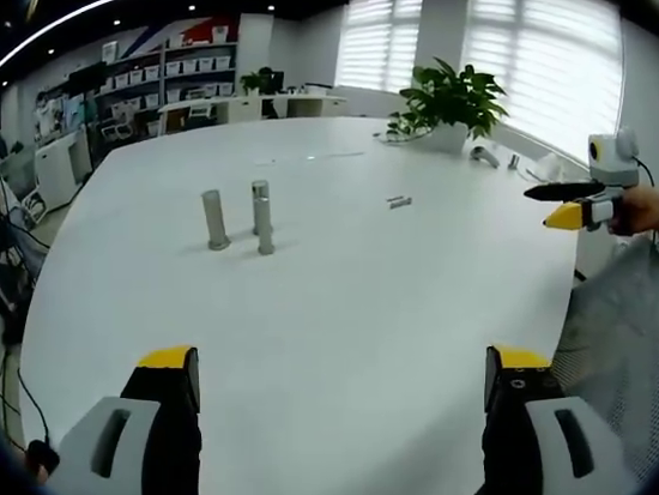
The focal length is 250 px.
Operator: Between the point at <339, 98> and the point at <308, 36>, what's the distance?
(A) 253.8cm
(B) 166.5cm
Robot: (A)
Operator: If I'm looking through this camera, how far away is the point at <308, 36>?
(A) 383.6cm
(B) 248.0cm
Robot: (A)
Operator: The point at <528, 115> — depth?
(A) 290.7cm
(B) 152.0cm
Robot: (B)
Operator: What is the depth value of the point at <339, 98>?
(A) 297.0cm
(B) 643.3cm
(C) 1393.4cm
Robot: (A)
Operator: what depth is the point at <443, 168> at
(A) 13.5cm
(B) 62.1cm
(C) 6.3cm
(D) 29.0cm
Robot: (B)
